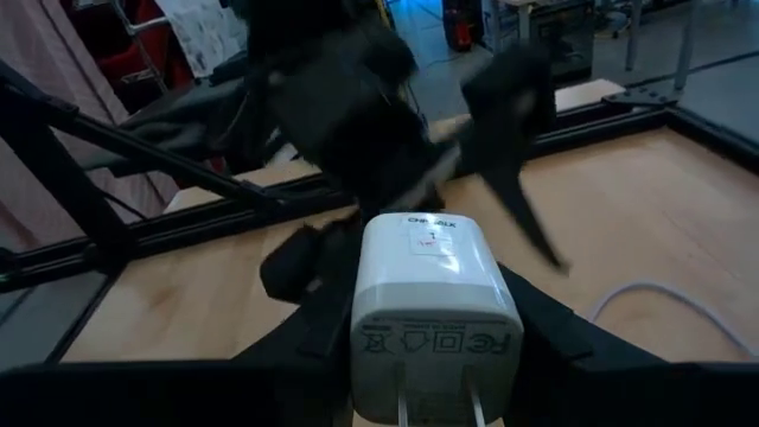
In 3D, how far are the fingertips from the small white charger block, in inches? 1.7 inches.
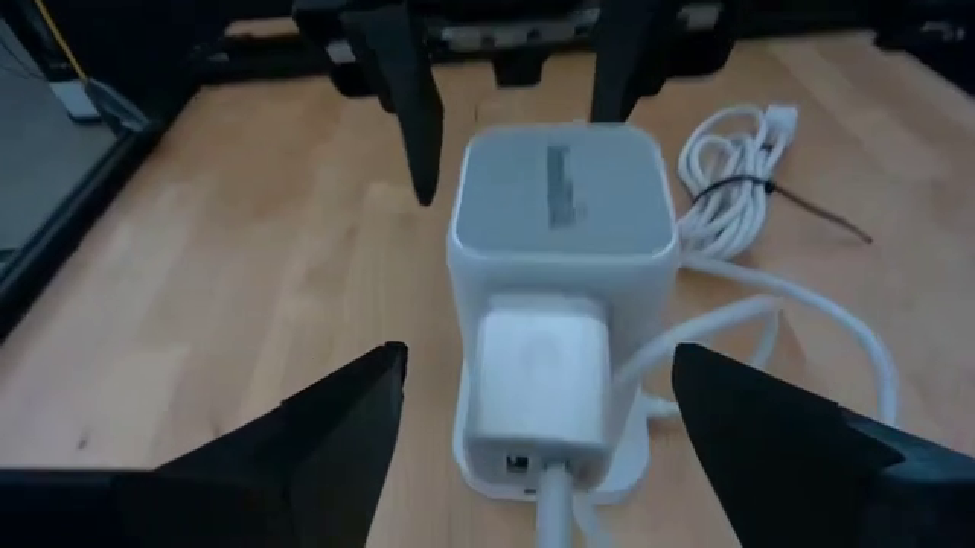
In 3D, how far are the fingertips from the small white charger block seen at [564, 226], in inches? 1.5 inches.
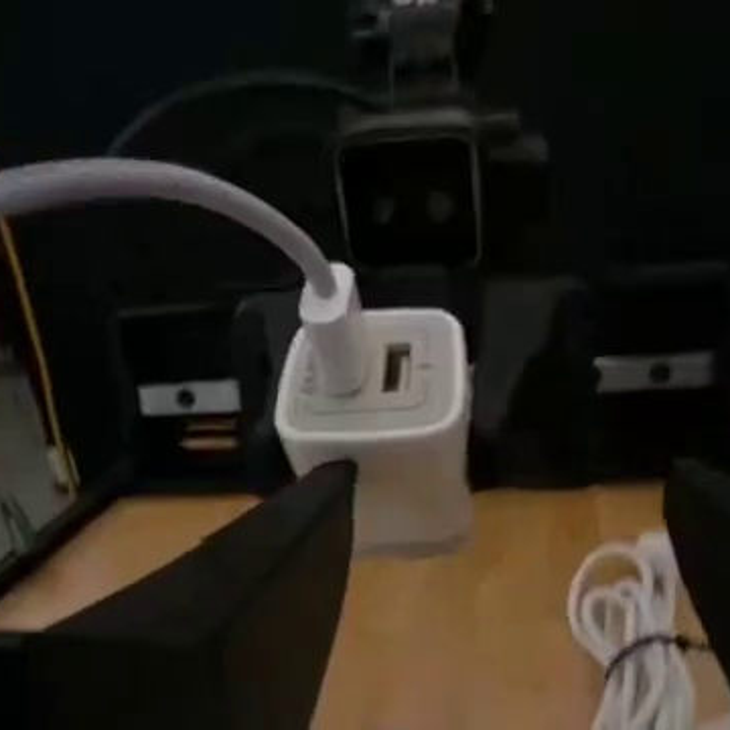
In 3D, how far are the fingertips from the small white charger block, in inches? 0.8 inches.
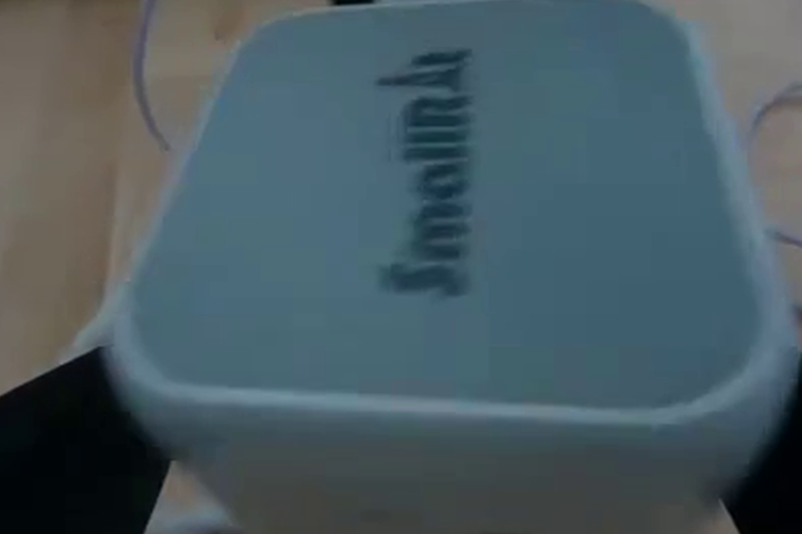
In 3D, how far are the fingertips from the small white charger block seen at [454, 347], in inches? 1.9 inches.
